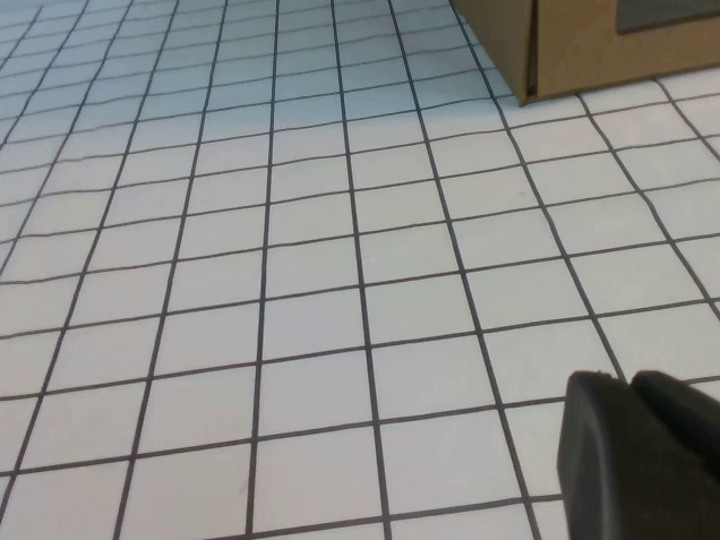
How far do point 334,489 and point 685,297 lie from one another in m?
0.14

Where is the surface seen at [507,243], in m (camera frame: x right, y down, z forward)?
(0.058, -0.010, 0.270)

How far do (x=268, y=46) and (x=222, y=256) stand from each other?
20.4 centimetres

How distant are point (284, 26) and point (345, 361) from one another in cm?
30.1

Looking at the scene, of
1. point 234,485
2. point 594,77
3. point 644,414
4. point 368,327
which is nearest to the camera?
point 644,414

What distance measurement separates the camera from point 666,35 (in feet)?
1.09

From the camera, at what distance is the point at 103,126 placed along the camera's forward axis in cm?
39.0

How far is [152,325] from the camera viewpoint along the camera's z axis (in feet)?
0.86

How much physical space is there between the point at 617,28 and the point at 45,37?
0.40 meters

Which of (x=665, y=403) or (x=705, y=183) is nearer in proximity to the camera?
(x=665, y=403)

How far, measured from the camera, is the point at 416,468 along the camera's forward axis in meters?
0.20

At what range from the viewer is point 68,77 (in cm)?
44.7

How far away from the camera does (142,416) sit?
22.9 centimetres

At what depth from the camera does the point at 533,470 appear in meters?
0.20

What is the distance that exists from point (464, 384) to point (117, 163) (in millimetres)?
227

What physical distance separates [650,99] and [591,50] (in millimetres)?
37

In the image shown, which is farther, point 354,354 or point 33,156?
point 33,156

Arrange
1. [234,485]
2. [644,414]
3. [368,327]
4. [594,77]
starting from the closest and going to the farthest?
[644,414], [234,485], [368,327], [594,77]

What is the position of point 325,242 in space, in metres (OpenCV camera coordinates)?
(-0.014, -0.011, 0.285)

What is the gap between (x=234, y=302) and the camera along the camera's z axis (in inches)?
10.47

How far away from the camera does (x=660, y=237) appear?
0.859ft

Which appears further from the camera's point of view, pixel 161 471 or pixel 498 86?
pixel 498 86

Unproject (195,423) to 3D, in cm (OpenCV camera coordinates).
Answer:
(-5.3, 5.0, 22.4)
